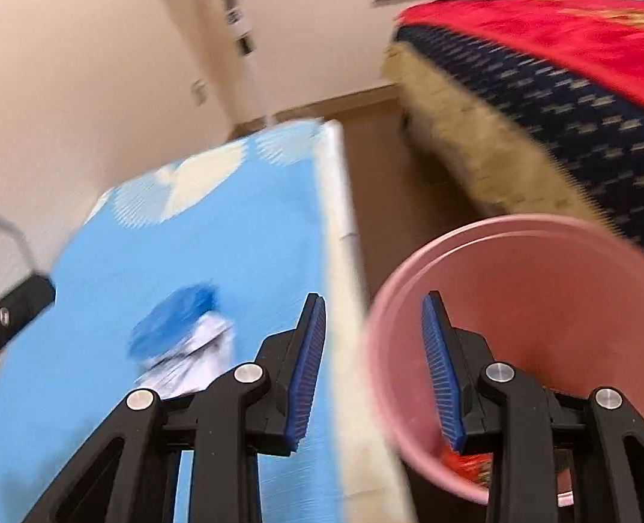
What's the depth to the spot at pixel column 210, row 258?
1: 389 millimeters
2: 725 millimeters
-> 1
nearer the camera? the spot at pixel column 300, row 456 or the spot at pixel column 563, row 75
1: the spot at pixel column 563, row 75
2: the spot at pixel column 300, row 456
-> 2
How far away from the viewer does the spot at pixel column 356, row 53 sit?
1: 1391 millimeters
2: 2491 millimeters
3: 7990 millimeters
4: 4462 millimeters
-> 1
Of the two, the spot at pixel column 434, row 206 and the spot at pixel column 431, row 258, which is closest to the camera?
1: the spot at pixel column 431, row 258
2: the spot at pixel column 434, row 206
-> 1
